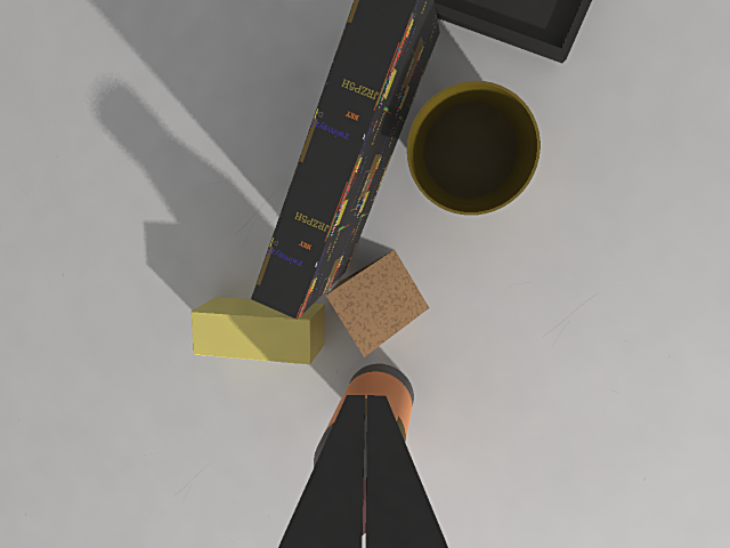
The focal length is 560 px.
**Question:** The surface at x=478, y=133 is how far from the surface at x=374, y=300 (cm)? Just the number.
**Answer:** 12

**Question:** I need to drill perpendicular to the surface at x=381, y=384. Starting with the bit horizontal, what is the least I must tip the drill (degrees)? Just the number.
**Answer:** 0

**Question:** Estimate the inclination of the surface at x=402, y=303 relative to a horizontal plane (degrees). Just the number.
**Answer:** 41

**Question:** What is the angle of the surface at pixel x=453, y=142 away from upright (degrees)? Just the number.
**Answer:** 90

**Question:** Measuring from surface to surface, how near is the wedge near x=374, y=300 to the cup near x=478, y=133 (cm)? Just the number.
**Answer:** 5

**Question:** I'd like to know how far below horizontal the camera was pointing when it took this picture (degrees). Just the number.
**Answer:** 74

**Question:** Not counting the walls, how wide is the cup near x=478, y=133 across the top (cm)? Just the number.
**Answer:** 6

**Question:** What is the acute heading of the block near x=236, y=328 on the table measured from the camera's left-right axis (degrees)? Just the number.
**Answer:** 1

